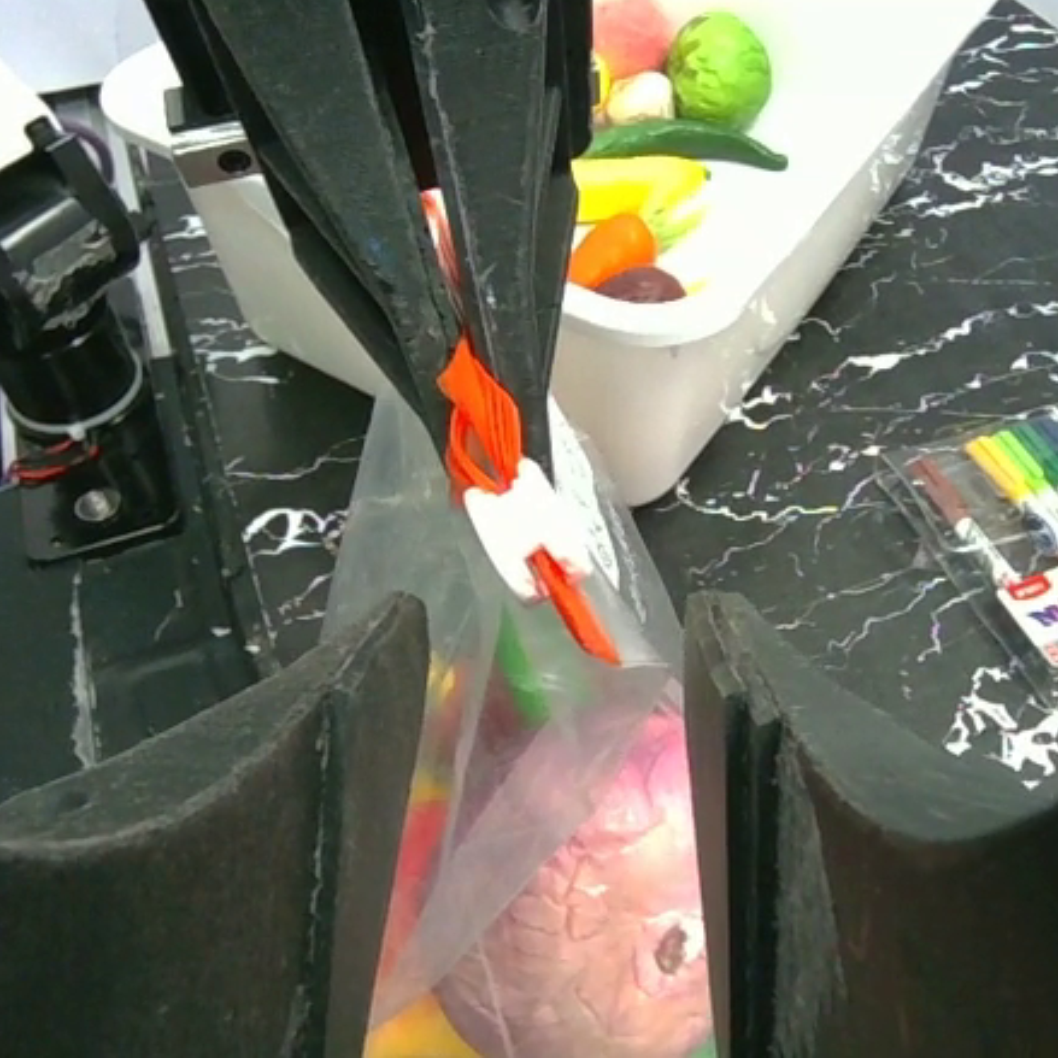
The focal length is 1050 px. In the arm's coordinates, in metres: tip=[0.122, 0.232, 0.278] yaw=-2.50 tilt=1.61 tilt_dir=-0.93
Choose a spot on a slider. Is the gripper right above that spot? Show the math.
Slider: at (536, 533)
Going straight down, the gripper lands at: (553, 610)
Offset right in the picture ≈ -0.002 m
Offset up in the picture ≈ -0.001 m
Picture right, in the arm's axes = (cos(yaw), sin(yaw)) = (cos(-2.50), sin(-2.50)) = (-0.801, -0.598)
Picture up, in the arm's axes = (-sin(yaw), cos(yaw)) = (0.598, -0.801)
Move = offset right · picture right + offset up · picture up = -0.002 · (-0.801, -0.598) + (-0.001) · (0.598, -0.801) = (0.001, 0.002) m
New position = tip + move = (0.122, 0.232) + (0.001, 0.002) = (0.123, 0.234) m
Length of the move = √(0.001² + 0.002²) = 0.002 m
Lined up (within 0.02 m)? 0.002 < 0.02, so yes
